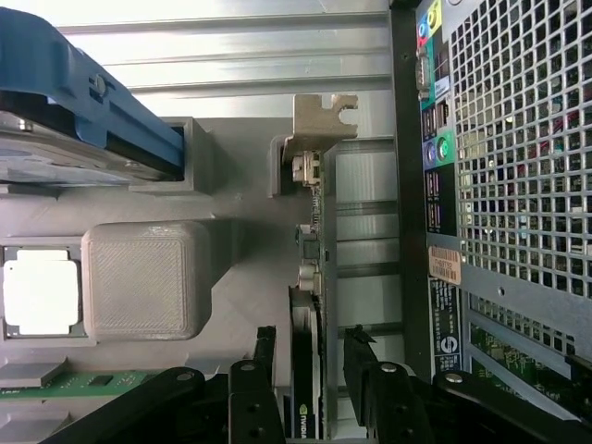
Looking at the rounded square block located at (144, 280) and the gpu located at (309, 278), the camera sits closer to the rounded square block.
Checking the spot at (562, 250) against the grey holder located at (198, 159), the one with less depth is the spot at (562, 250).
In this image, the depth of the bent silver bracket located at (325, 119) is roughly 11cm.
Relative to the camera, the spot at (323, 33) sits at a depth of 23cm.
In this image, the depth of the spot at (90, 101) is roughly 9cm.
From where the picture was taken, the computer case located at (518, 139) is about 13cm away.
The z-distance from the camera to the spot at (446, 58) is 18cm.
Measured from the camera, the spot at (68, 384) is 21cm away.
